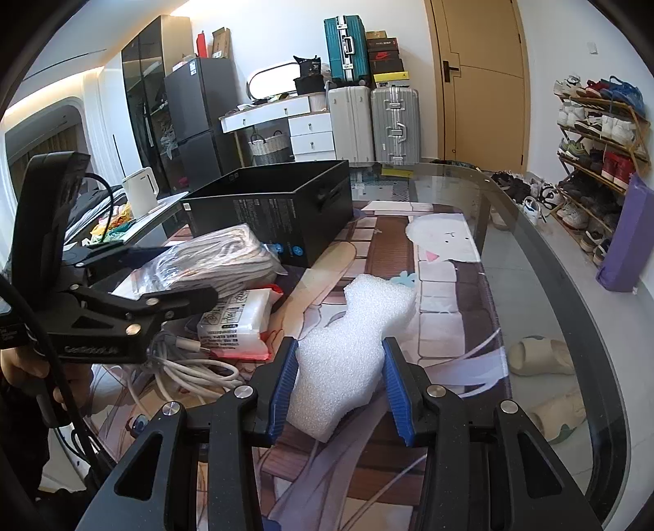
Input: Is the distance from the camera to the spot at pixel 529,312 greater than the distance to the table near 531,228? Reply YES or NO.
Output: NO.
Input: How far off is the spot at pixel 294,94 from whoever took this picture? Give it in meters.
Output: Roughly 1.605 m.
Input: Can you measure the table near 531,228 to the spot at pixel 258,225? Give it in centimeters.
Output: It's about 34.8 cm.
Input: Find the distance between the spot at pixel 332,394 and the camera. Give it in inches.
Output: About 4.0 in from the camera.
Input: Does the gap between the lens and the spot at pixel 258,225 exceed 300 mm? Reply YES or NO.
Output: NO.
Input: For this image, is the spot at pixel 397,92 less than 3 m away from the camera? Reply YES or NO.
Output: YES.
